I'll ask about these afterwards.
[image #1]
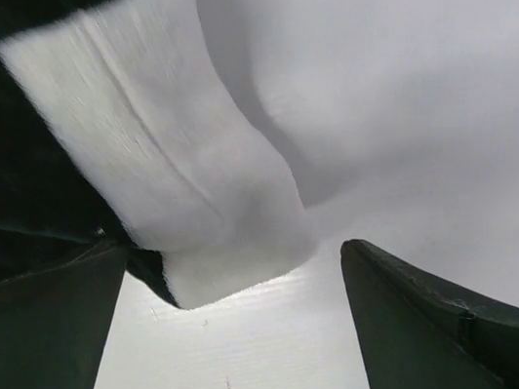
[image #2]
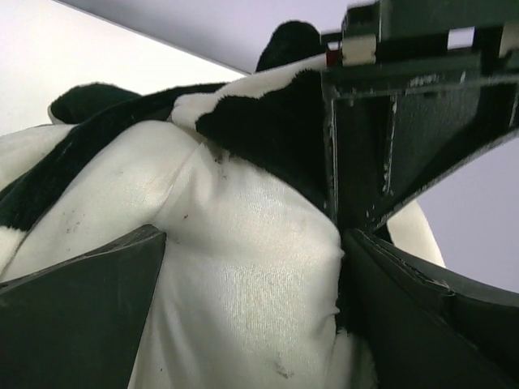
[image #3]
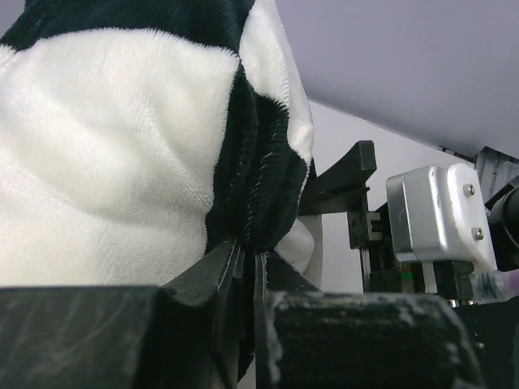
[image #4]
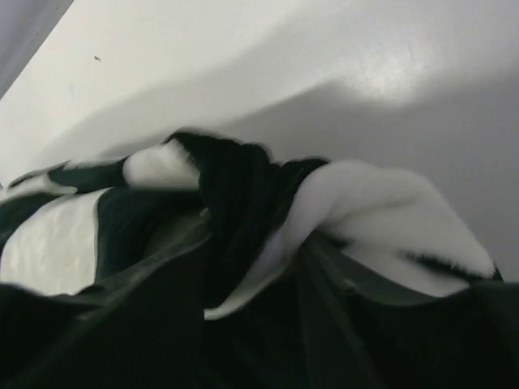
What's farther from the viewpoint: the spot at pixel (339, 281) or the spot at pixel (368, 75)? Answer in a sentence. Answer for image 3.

Of the spot at pixel (339, 281) and the spot at pixel (368, 75), the one sitting further away is the spot at pixel (368, 75).

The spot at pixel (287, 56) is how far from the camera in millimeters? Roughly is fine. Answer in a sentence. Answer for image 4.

The photo places the spot at pixel (287, 56) at a depth of 277 millimetres.

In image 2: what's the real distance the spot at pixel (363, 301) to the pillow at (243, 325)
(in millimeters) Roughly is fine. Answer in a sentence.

The pillow at (243, 325) lies at a distance from the spot at pixel (363, 301) of about 45 millimetres.

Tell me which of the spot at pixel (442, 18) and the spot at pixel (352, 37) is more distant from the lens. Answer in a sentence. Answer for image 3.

Comparing the spot at pixel (442, 18) with the spot at pixel (352, 37), the object at greater depth is the spot at pixel (352, 37).

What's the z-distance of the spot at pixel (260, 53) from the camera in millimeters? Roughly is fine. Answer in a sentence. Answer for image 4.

The camera is separated from the spot at pixel (260, 53) by 289 millimetres.

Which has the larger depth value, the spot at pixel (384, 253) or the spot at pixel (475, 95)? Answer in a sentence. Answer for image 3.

For the spot at pixel (384, 253) versus the spot at pixel (475, 95), the deeper object is the spot at pixel (475, 95).

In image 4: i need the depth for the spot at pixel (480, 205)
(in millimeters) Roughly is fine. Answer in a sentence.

The range from the camera to the spot at pixel (480, 205) is 234 millimetres.

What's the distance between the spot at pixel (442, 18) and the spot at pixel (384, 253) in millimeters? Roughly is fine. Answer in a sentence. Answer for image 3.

Taking depth into account, the spot at pixel (442, 18) and the spot at pixel (384, 253) are 636 millimetres apart.

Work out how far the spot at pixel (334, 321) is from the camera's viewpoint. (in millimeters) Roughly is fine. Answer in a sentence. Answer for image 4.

From where the picture was taken, the spot at pixel (334, 321) is about 77 millimetres away.

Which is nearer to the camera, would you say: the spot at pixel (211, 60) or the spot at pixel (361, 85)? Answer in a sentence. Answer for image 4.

Comparing the spot at pixel (211, 60) with the spot at pixel (361, 85), the nearer to the camera is the spot at pixel (361, 85).

